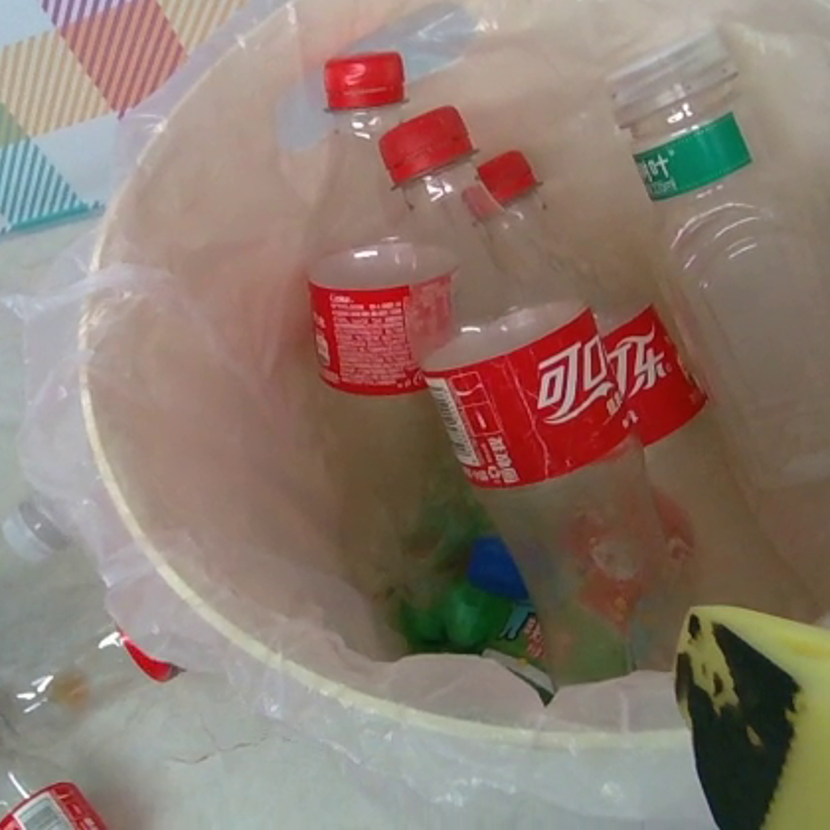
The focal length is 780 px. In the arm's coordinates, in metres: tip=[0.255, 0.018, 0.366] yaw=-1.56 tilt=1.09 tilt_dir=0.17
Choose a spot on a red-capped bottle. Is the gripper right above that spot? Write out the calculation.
Red-capped bottle: at (508, 346)
Spot straight below the gripper: (421, 730)
Offset right in the picture ≈ 0.026 m
Offset up in the picture ≈ 0.124 m
Picture right, in the arm's axes = (cos(yaw), sin(yaw)) = (cos(-1.56), sin(-1.56)) = (0.011, -1.000)
Picture up, in the arm's axes = (-sin(yaw), cos(yaw)) = (1.000, 0.011)
Move = offset right · picture right + offset up · picture up = 0.026 · (0.011, -1.000) + 0.124 · (1.000, 0.011) = (0.124, -0.025) m
New position = tip + move = (0.255, 0.018) + (0.124, -0.025) = (0.379, -0.007) m
Length of the move = √(0.124² + (-0.025)²) = 0.126 m
Lined up (within 0.02 m)? 0.126 ≥ 0.02, so no
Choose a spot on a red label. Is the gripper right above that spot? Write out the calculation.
Red label: at (530, 414)
Spot straight below the gripper: (421, 730)
Offset right in the picture ≈ 0.029 m
Offset up in the picture ≈ 0.106 m
Picture right, in the arm's axes = (cos(yaw), sin(yaw)) = (cos(-1.56), sin(-1.56)) = (0.011, -1.000)
Picture up, in the arm's axes = (-sin(yaw), cos(yaw)) = (1.000, 0.011)
Move = offset right · picture right + offset up · picture up = 0.029 · (0.011, -1.000) + 0.106 · (1.000, 0.011) = (0.106, -0.028) m
New position = tip + move = (0.255, 0.018) + (0.106, -0.028) = (0.361, -0.010) m
Length of the move = √(0.106² + (-0.028)²) = 0.110 m
Lined up (within 0.02 m)? 0.110 ≥ 0.02, so no
